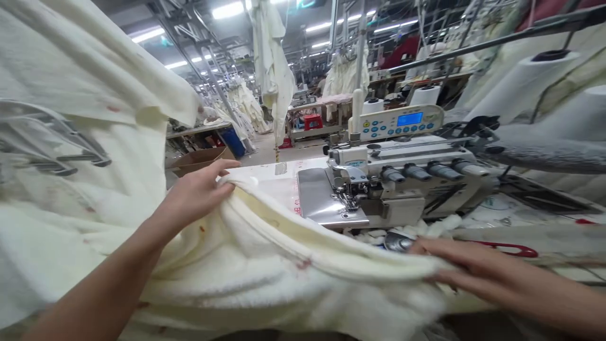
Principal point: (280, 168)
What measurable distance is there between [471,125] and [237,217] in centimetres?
44.7

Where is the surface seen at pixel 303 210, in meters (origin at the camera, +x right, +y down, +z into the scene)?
(0.049, 0.117, 0.312)

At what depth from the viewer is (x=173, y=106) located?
0.394 m

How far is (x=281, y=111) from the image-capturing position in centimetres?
108.1

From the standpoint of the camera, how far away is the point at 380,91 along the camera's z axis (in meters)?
3.102

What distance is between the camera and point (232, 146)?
2.769m

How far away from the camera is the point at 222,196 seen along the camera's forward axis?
0.202 meters

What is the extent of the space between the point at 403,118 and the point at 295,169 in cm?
42.4

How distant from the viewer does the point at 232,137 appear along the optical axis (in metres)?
2.447

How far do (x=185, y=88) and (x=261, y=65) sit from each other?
29.74 inches

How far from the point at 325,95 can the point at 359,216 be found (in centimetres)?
291.4

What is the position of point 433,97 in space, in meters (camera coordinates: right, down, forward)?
(0.427, -0.263, 0.412)

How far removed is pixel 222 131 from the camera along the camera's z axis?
238.0cm

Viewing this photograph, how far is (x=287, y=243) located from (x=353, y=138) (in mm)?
241

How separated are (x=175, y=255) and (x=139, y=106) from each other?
1.437ft

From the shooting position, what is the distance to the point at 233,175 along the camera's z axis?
2.221 ft

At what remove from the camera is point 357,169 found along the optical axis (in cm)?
22.1

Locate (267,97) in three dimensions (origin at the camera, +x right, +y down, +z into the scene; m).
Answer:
(-0.092, -0.683, 1.072)
